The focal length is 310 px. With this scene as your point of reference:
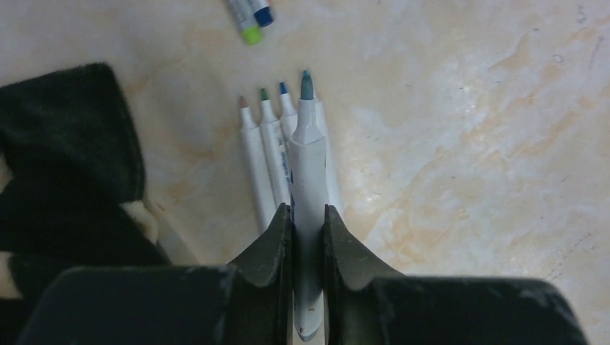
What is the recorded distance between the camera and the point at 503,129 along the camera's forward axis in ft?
0.66

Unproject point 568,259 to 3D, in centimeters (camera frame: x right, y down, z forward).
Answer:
(19.3, 6.5, 22.9)

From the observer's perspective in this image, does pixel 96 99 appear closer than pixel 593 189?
Yes

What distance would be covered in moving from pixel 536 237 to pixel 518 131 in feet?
0.27

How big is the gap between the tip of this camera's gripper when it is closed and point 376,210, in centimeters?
8.3

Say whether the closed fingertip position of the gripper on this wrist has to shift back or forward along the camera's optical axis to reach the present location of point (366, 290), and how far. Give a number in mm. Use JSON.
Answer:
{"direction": "back", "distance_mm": 109}

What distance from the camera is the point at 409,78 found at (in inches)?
7.54

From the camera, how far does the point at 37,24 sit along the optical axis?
7.20 inches

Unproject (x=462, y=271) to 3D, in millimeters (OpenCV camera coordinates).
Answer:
(114, 74, 232)

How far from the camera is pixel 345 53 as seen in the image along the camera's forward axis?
0.19 m

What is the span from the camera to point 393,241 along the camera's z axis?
0.23 meters

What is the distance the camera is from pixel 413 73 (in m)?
0.19

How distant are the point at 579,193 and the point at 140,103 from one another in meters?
0.30

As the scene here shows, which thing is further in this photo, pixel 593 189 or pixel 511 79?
pixel 593 189

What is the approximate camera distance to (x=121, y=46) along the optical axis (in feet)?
0.61

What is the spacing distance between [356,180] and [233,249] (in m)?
0.10

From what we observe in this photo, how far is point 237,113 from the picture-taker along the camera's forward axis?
0.650 feet

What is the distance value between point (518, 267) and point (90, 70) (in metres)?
0.32

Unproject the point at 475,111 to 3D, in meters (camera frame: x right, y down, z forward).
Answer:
(0.106, -0.039, 0.197)

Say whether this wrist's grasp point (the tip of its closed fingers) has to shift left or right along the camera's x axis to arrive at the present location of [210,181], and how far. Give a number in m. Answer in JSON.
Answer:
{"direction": "left", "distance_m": 0.068}

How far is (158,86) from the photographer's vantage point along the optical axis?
0.634 ft

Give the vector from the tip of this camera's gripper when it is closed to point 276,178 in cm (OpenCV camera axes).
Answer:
(-2.1, -1.5, 5.1)

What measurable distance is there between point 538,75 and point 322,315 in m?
0.19
